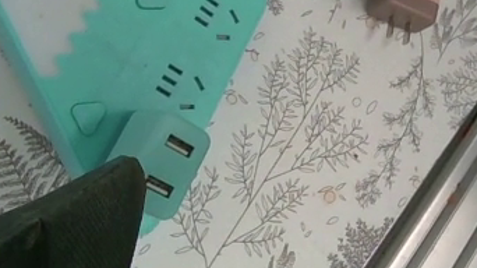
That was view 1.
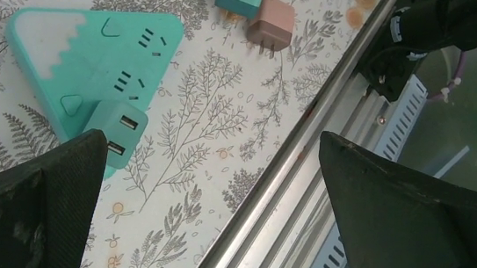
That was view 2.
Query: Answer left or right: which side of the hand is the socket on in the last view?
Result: left
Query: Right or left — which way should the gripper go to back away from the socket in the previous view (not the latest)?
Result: right
